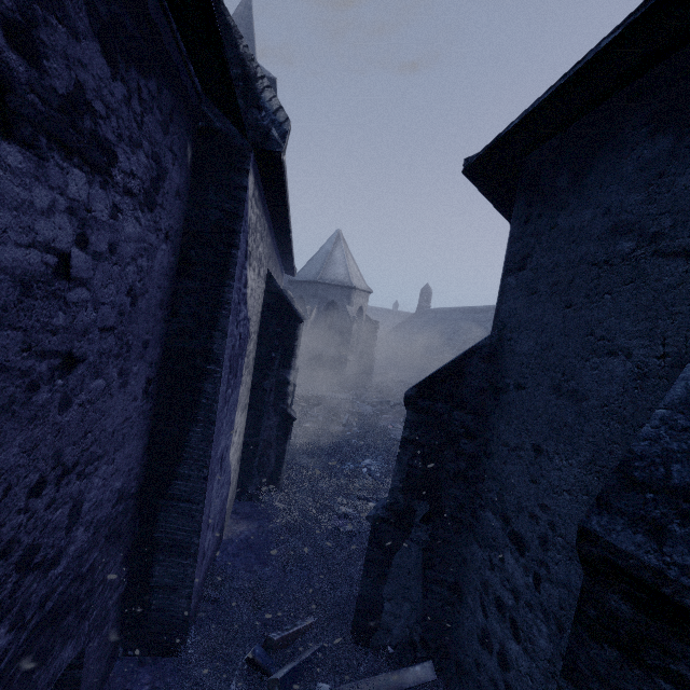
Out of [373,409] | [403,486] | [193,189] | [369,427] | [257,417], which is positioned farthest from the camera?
[373,409]

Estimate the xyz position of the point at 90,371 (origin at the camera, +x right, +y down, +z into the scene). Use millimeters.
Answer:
(-1967, 204, 2662)

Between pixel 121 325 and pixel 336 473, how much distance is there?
9.12 meters

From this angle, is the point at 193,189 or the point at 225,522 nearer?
the point at 193,189

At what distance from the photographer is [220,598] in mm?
5805

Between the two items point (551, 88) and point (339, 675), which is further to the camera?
point (339, 675)

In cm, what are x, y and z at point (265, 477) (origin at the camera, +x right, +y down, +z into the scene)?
(-204, 339, 887)

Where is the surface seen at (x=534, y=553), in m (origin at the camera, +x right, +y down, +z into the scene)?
(1.84, 2.03, 3.36)

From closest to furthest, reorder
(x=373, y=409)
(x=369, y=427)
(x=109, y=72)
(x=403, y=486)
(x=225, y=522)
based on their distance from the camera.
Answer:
1. (x=109, y=72)
2. (x=403, y=486)
3. (x=225, y=522)
4. (x=369, y=427)
5. (x=373, y=409)

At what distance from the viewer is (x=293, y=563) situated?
666 centimetres

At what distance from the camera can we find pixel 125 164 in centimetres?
270

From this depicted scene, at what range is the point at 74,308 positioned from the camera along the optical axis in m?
2.33

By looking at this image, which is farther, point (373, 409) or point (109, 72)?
point (373, 409)

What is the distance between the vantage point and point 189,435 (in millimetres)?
4508

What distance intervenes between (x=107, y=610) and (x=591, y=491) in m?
5.19

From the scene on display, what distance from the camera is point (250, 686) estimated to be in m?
4.25

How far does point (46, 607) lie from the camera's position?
103 inches

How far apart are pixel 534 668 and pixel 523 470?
1720 millimetres

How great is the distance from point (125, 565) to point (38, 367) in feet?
11.6

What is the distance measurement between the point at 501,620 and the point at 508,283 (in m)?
3.83

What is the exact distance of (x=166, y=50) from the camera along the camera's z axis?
3.09m

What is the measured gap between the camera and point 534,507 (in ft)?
11.3

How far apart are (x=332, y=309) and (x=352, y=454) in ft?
49.1
